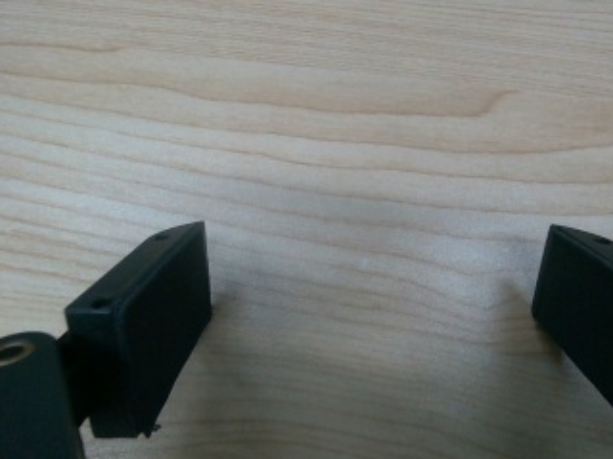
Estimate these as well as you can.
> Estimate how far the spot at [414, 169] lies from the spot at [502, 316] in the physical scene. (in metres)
0.05
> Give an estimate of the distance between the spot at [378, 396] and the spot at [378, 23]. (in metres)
0.12
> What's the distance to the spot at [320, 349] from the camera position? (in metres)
0.10
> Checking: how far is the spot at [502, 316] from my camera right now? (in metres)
0.10
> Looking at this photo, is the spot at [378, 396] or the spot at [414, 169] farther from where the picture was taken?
spot at [414, 169]
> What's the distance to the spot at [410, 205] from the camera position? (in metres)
0.12
